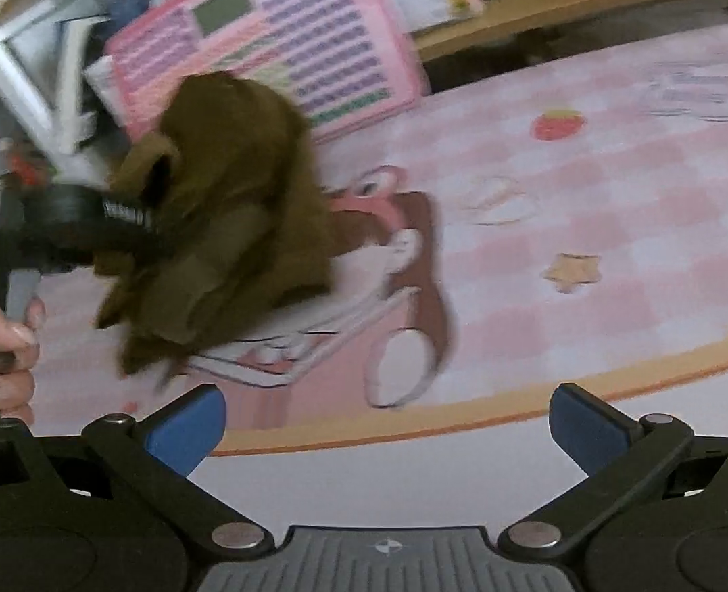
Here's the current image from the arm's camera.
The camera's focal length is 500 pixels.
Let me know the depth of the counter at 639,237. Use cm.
22.6 centimeters
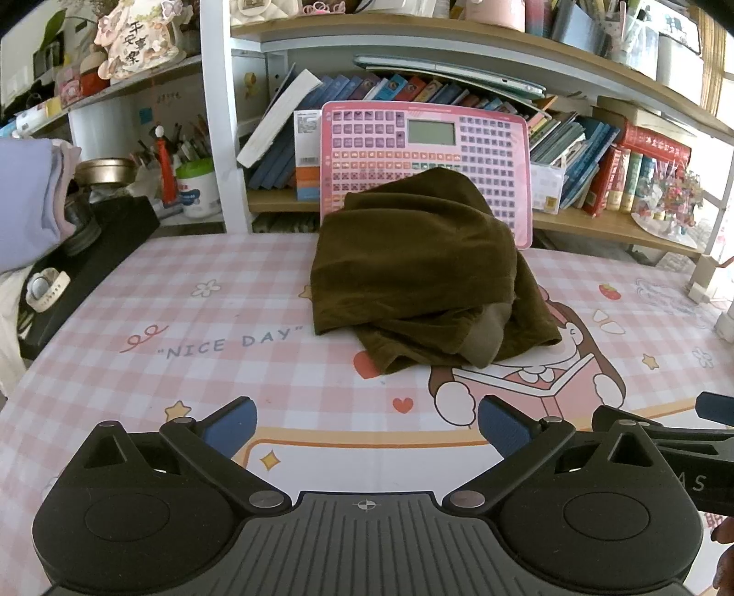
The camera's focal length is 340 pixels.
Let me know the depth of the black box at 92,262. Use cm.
39.6 centimeters
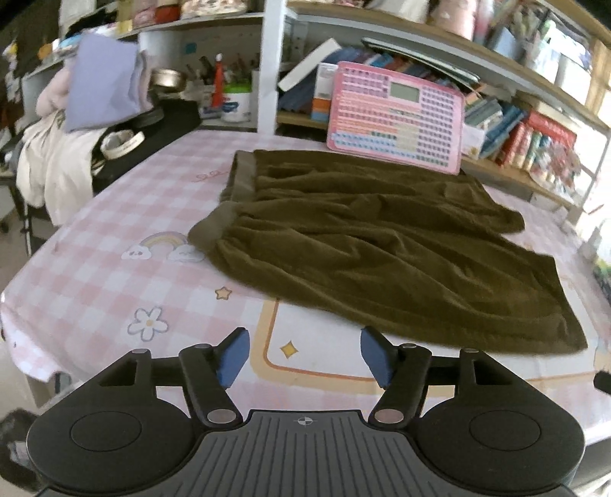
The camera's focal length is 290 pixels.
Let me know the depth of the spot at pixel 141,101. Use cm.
44.1 centimeters
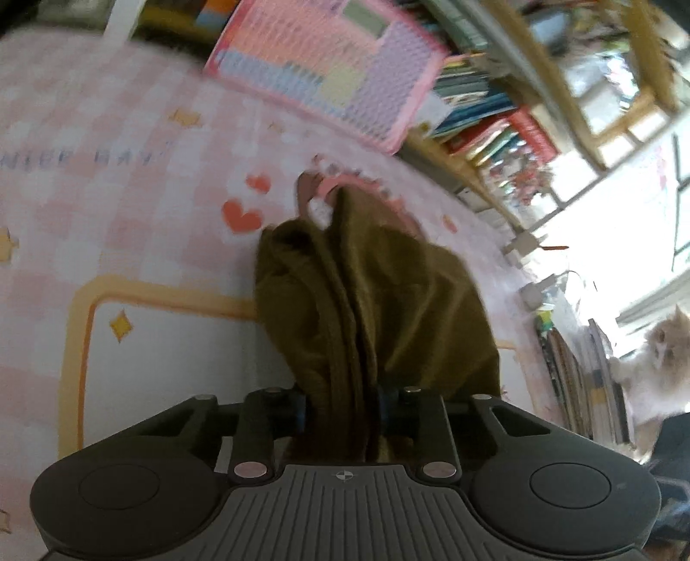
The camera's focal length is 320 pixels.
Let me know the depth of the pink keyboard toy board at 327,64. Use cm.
34.4 centimeters
